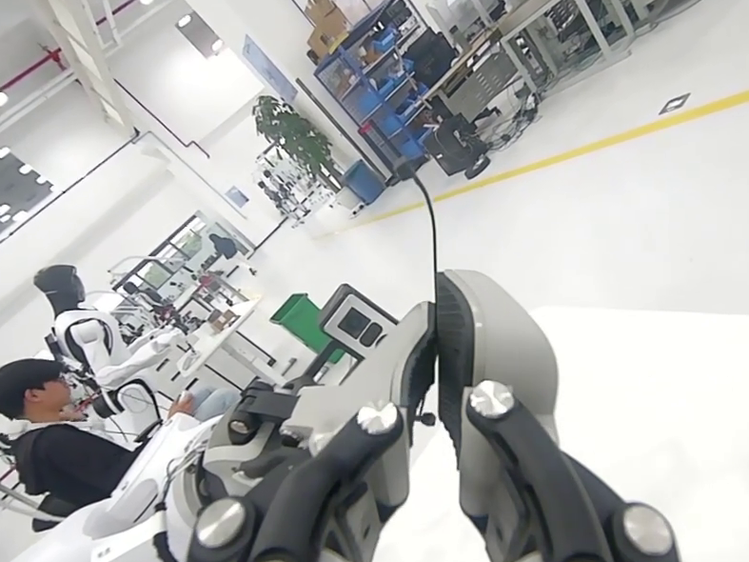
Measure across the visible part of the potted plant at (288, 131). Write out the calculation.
True span ≈ 117.8 cm
Opposite edges: (253, 107), (332, 163)
Apparent span = √((332 - 253)² + (163 - 107)²) = 97 px
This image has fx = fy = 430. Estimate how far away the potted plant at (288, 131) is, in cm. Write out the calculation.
Depth = focal length · true span / apparent span = 430 · 117.8 / 97 = 522.2 cm
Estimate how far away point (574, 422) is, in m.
0.41
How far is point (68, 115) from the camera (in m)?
5.55
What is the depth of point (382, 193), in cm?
533.5
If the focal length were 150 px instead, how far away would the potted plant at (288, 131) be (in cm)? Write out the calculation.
Depth = focal length · true span / apparent span = 150 · 117.8 / 97 = 182.2 cm
